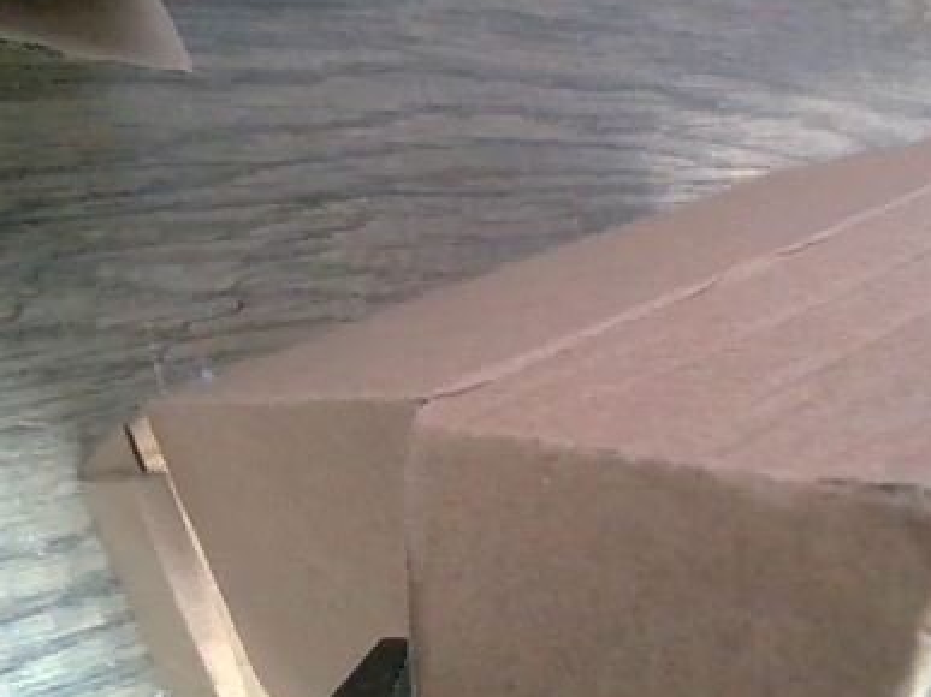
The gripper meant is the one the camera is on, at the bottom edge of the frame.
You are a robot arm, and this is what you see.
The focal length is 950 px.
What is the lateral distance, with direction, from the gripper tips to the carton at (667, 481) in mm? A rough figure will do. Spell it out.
eight millimetres to the right

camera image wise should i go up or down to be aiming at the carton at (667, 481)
up

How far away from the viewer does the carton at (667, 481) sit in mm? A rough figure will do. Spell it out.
sixty millimetres

